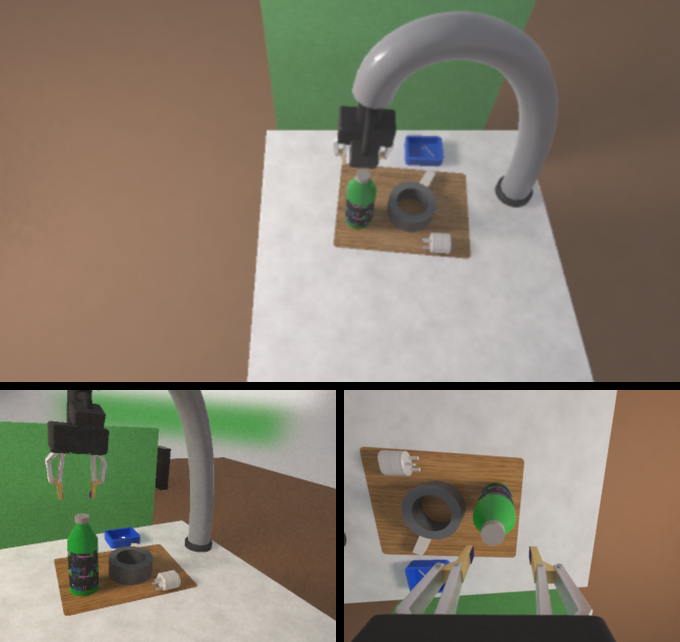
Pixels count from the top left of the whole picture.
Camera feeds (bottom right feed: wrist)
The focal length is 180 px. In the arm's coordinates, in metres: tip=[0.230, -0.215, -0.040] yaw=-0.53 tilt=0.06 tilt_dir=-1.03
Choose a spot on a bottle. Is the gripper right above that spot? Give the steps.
Bottle: at (494, 513)
Where the gripper would land: (501, 533)
Offset right in the image ≈ -0.010 m
Offset up in the image ≈ 0.015 m
Image right, in the arm's axes = (cos(yaw), sin(yaw)) = (cos(-0.53), sin(-0.53)) = (0.863, -0.506)
Image up, in the arm's axes = (-sin(yaw), cos(yaw)) = (0.506, 0.863)
Move = offset right × image right + offset up × image up = -0.010 × (0.863, -0.506) + 0.015 × (0.506, 0.863) = (-0.001, 0.018) m
Goal = tip + move = (0.230, -0.215) + (-0.001, 0.018) = (0.229, -0.197) m
Distance to move = √((-0.001)² + 0.018²) = 0.018 m
Lined up (within 0.02 m)? 0.018 < 0.02, so yes
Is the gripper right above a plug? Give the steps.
Plug: at (396, 463)
Where the gripper would land: (501, 533)
Offset right in the image ≈ -0.189 m
Offset up in the image ≈ 0.070 m
Image right, in the arm's axes = (cos(yaw), sin(yaw)) = (cos(-0.53), sin(-0.53)) = (0.863, -0.506)
Image up, in the arm's axes = (-sin(yaw), cos(yaw)) = (0.506, 0.863)
Move = offset right × image right + offset up × image up = -0.189 × (0.863, -0.506) + 0.070 × (0.506, 0.863) = (-0.128, 0.156) m
Goal = tip + move = (0.230, -0.215) + (-0.128, 0.156) = (0.102, -0.059) m
Distance to move = √((-0.128)² + 0.156²) = 0.202 m
Lined up (within 0.02 m)? 0.202 ≥ 0.02, so no
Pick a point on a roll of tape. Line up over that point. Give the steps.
Roll of tape: at (421, 518)
Where the gripper would land: (501, 533)
Offset right in the image ≈ -0.170 m
Offset up in the image ≈ -0.042 m (as if seen from straight overhead; perspective puts the point's pixel above the landing spot)
Image right, in the arm's axes = (cos(yaw), sin(yaw)) = (cos(-0.53), sin(-0.53)) = (0.863, -0.506)
Image up, in the arm's axes = (-sin(yaw), cos(yaw)) = (0.506, 0.863)
Move = offset right × image right + offset up × image up = -0.170 × (0.863, -0.506) + (-0.042) × (0.506, 0.863) = (-0.168, 0.050) m
Goal = tip + move = (0.230, -0.215) + (-0.168, 0.050) = (0.062, -0.165) m
Distance to move = √((-0.168)² + 0.050²) = 0.175 m
Lined up already (within 0.02 m)? 0.175 ≥ 0.02, so no
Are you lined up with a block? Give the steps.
Block: at (421, 546)
Where the gripper would land: (501, 533)
Offset right in the image ≈ -0.181 m
Offset up in the image ≈ -0.110 m
Image right, in the arm's axes = (cos(yaw), sin(yaw)) = (cos(-0.53), sin(-0.53)) = (0.863, -0.506)
Image up, in the arm's axes = (-sin(yaw), cos(yaw)) = (0.506, 0.863)
Move = offset right × image right + offset up × image up = -0.181 × (0.863, -0.506) + (-0.110) × (0.506, 0.863) = (-0.212, -0.003) m
Goal = tip + move = (0.230, -0.215) + (-0.212, -0.003) = (0.018, -0.218) m
Distance to move = √((-0.212)² + (-0.003)²) = 0.212 m
Lined up (within 0.02 m)? 0.212 ≥ 0.02, so no
